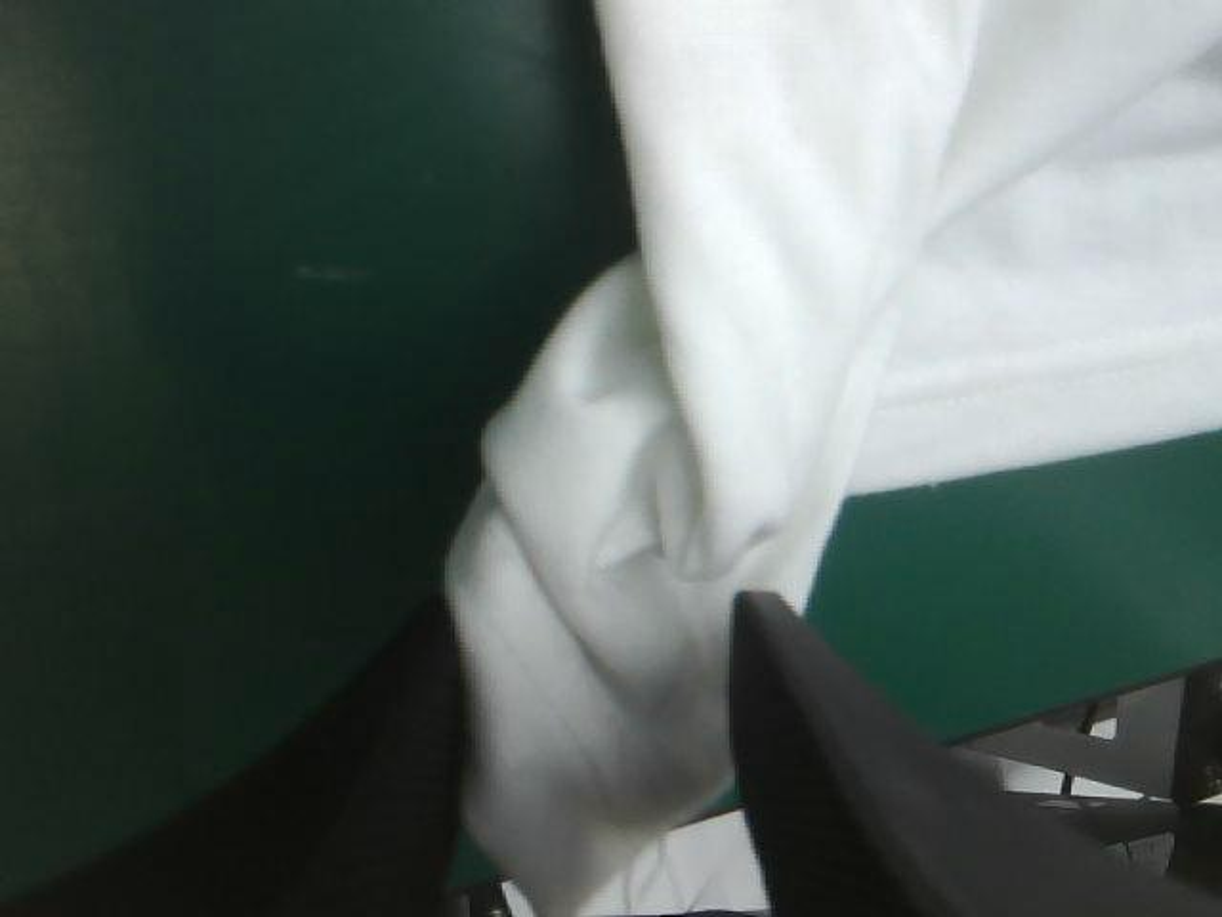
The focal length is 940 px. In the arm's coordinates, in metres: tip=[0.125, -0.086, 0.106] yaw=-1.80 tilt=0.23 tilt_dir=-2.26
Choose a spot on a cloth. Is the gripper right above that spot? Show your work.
Cloth: at (833, 344)
Where the gripper would land: (615, 659)
Error right in the picture ≈ 0.032 m
Error up in the picture ≈ 0.035 m
Picture right, in the arm's axes = (cos(yaw), sin(yaw)) = (cos(-1.80), sin(-1.80)) = (-0.227, -0.974)
Picture up, in the arm's axes = (-sin(yaw), cos(yaw)) = (0.974, -0.227)
Move = error right × picture right + error up × picture up = 0.032 × (-0.227, -0.974) + 0.035 × (0.974, -0.227) = (0.027, -0.039) m
New position = tip + move = (0.125, -0.086) + (0.027, -0.039) = (0.152, -0.125) m
Length of the move = √(0.027² + (-0.039)²) = 0.047 m
Lined up (within 0.02 m)? 0.047 ≥ 0.02, so no
